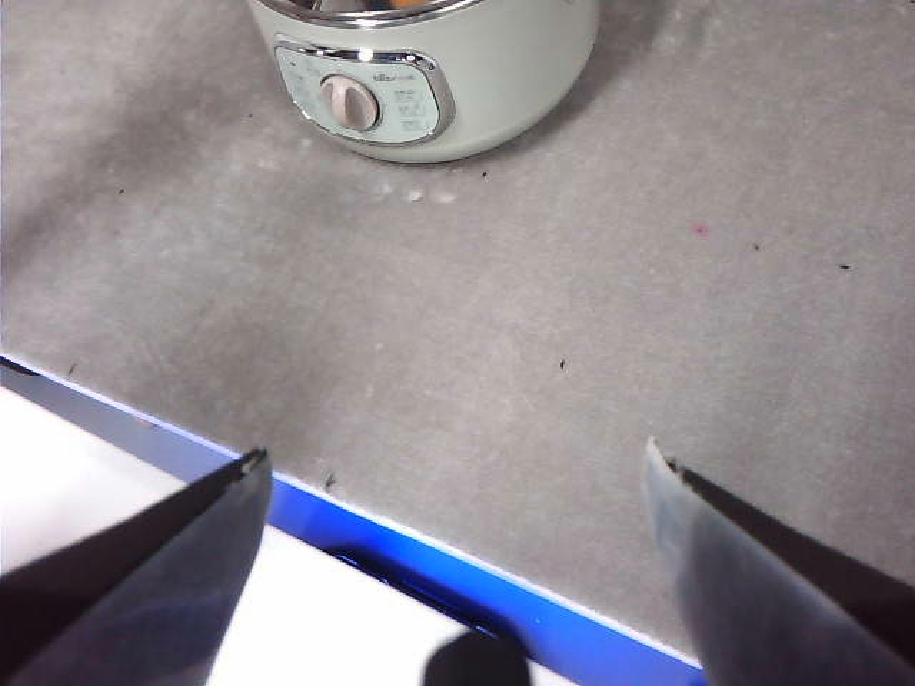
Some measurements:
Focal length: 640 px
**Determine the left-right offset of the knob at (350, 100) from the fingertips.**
0.074 metres to the left

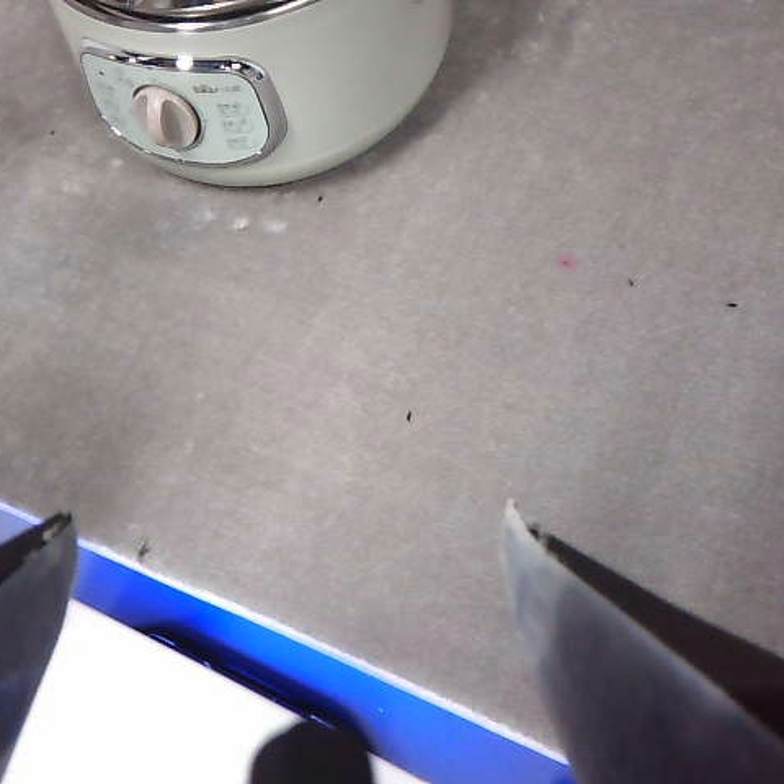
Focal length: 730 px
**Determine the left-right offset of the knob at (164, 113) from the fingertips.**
0.076 metres to the left

